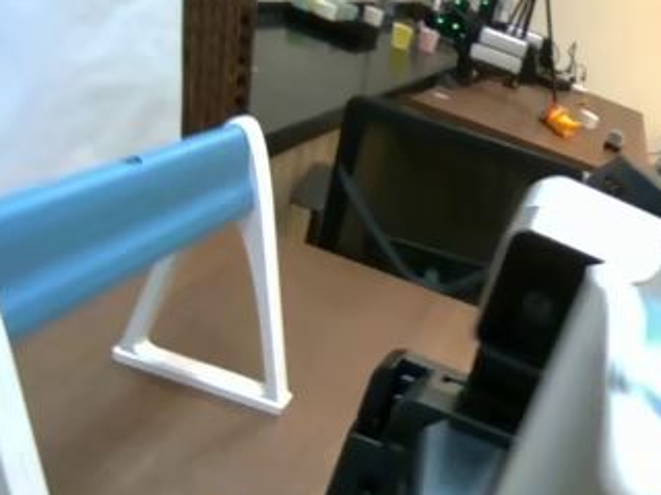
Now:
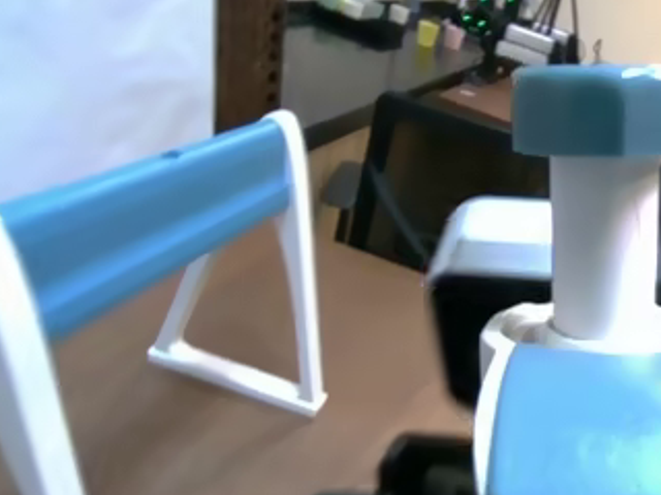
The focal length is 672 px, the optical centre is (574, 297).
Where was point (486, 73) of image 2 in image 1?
[460, 76]
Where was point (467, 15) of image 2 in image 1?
[442, 18]
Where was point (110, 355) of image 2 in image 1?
[73, 354]
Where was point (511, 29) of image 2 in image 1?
[485, 32]
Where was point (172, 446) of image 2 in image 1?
[136, 443]
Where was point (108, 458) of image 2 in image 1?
[71, 455]
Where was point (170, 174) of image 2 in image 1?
[131, 178]
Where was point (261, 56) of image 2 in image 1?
[229, 59]
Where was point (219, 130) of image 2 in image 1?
[187, 133]
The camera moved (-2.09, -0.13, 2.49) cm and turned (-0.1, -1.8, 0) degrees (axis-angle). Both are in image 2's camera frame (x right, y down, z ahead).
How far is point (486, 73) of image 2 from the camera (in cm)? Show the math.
Same point in image 1: (460, 76)
Lens distortion: small
With the camera's turn undone = (460, 76) rotated by (0.1, 1.8, 0) degrees = (482, 76)
Disparity in x = 482 - 486 = -4 px, too small to triangulate
Estimated depth ≈ 270.5 cm
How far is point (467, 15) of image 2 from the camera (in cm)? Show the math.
Same point in image 1: (442, 18)
Lens distortion: small
With the camera's turn undone = (442, 18) rotated by (0.1, 1.8, 0) degrees = (464, 18)
Disparity in x = 464 - 467 = -3 px, too small to triangulate
Estimated depth ≈ 311.9 cm
